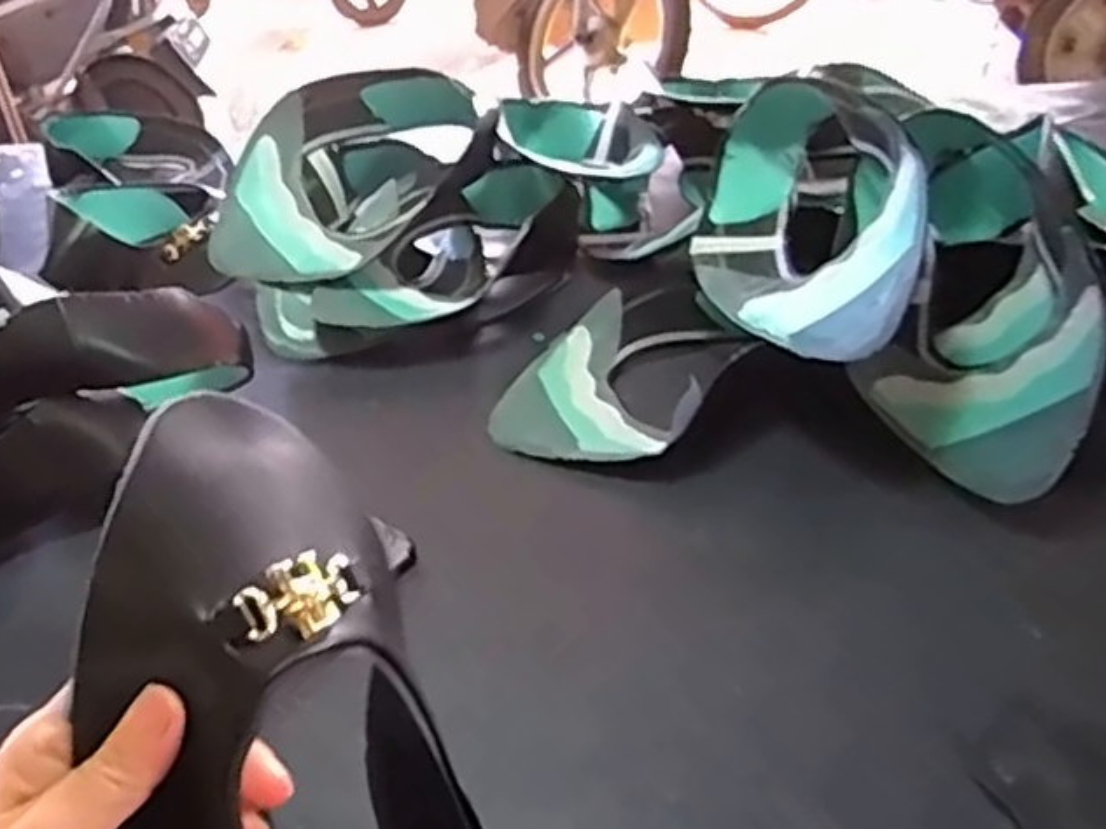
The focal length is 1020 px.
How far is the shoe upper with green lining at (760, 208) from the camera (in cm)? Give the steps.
Edges: (808, 78), (808, 358)
Physical size ≈ 18.8 cm
Apparent size = 358 - 78 = 280 px
Depth = focal length * physical size / apparent size = 1020 * 18.8 / 280 = 68.5 cm
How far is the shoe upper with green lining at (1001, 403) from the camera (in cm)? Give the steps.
Edges: (1064, 197), (894, 434)
Physical size ≈ 18.2 cm
Apparent size = sqrt((1064 - 894)^2 + (434 - 197)^2) = 292 px
Depth = focal length * physical size / apparent size = 1020 * 18.2 / 292 = 63.6 cm
